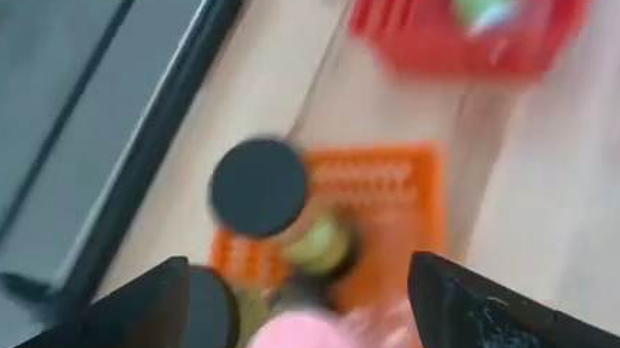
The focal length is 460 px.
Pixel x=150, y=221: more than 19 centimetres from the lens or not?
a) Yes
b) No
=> a) Yes
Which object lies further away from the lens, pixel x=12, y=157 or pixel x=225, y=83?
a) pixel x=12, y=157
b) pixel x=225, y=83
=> a) pixel x=12, y=157
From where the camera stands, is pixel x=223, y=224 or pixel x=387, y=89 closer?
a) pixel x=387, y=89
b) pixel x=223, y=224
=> b) pixel x=223, y=224
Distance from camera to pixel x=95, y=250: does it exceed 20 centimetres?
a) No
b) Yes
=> b) Yes
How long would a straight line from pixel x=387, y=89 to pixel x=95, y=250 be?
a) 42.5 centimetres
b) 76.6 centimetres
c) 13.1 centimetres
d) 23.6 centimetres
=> d) 23.6 centimetres
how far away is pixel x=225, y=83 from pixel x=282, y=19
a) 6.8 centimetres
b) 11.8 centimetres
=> a) 6.8 centimetres
